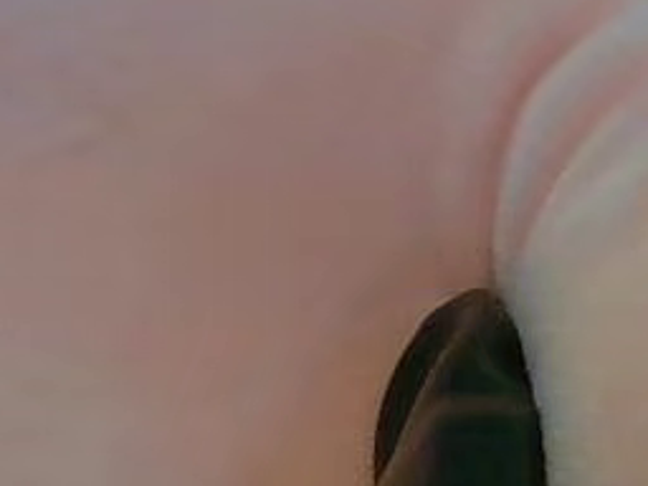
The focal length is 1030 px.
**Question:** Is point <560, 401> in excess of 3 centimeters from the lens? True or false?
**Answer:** True.

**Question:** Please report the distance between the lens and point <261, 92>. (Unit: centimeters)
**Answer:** About 12.1 centimeters.

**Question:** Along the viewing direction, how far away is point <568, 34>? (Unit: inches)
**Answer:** About 4.0 inches.

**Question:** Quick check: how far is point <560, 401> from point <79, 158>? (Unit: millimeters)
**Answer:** About 76 millimeters.

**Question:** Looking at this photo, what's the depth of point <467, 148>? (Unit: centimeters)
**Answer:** About 10.6 centimeters.

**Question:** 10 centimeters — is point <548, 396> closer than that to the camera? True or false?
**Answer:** True.

